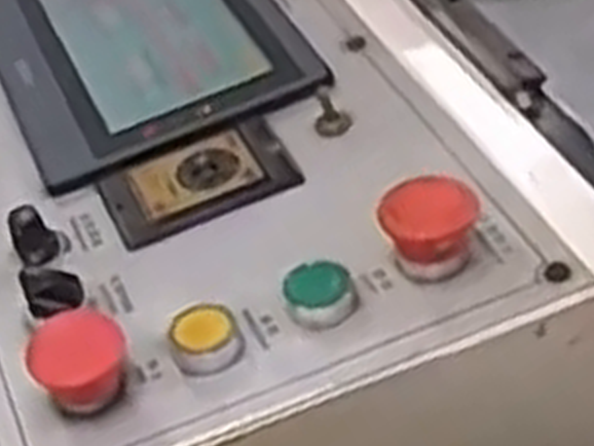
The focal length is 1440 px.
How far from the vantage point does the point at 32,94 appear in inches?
29.71

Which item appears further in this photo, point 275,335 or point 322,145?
point 322,145

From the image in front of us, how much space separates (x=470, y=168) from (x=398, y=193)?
0.075 metres

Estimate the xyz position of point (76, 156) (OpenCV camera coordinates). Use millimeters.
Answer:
(-107, -32, 701)

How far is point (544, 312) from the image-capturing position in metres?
0.574

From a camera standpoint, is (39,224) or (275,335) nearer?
(275,335)

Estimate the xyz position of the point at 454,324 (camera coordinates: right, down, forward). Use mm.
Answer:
(60, 39, 579)

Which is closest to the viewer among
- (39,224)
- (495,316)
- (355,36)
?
(495,316)

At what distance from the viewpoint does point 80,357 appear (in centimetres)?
56.0

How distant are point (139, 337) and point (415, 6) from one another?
0.291 m

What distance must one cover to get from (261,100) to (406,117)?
7.1 centimetres

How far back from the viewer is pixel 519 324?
22.59 inches

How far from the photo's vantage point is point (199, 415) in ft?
1.849

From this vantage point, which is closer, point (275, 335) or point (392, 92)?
point (275, 335)

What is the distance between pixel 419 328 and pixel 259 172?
0.124 meters

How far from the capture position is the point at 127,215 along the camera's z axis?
665 millimetres

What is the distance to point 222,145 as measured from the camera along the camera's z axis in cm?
68.1

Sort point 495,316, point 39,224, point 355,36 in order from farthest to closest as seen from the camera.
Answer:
point 355,36, point 39,224, point 495,316

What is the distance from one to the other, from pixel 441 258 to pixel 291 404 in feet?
0.278

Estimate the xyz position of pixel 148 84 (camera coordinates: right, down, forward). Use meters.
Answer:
(-0.075, -0.070, 0.731)

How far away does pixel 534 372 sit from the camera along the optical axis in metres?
0.590

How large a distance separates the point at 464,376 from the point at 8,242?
0.714 feet

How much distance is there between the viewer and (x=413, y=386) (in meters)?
0.574
